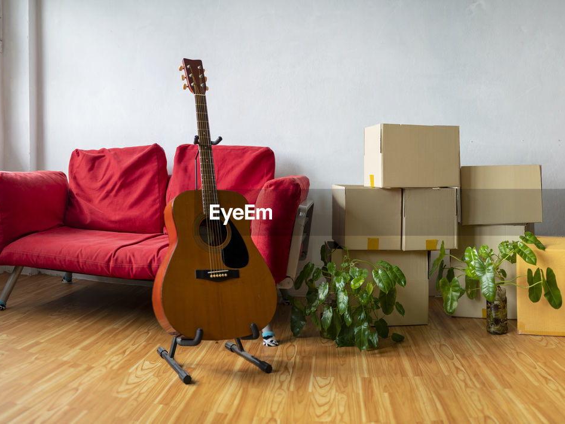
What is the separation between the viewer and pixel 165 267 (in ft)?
5.07

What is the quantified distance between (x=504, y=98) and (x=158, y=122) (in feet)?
7.11

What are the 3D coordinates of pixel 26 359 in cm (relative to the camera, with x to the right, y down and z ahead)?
(-97, 56, 174)

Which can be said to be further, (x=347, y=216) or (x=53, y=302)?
(x=53, y=302)

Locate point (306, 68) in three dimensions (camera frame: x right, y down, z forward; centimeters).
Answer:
(15, -88, 272)

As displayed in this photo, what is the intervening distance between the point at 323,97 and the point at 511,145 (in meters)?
1.19

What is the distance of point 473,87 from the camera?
2.63 metres

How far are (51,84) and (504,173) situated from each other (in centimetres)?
291

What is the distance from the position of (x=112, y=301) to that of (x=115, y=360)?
0.92 meters

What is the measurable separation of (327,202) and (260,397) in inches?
58.9

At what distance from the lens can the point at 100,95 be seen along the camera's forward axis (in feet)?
9.88

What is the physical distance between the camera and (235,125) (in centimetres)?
279

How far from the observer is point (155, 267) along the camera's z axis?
1.98 metres

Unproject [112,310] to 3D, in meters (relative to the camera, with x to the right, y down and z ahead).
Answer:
(-0.90, 0.52, 2.41)

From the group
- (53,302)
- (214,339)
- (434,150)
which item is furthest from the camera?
(53,302)

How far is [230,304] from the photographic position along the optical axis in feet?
5.12

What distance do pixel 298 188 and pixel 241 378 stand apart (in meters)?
0.74

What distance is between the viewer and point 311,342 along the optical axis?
1891mm

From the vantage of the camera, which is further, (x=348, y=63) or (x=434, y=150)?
(x=348, y=63)

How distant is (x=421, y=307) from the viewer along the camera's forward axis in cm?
208

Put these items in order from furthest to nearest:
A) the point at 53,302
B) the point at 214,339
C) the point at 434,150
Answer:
the point at 53,302, the point at 434,150, the point at 214,339

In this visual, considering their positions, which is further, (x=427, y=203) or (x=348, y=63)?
(x=348, y=63)

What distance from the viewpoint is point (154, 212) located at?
2586mm
